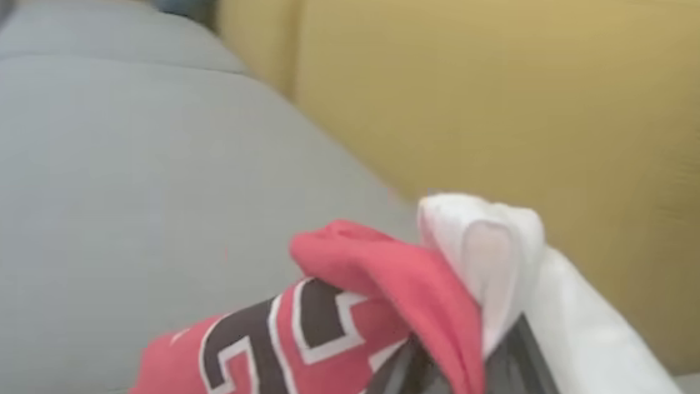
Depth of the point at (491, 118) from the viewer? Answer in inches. 30 inches
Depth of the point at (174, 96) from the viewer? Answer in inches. 44 inches
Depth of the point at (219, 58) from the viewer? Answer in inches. 64 inches
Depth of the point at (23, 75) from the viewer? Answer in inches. 46 inches
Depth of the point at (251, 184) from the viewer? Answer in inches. 30 inches
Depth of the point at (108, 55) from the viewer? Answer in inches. 57 inches
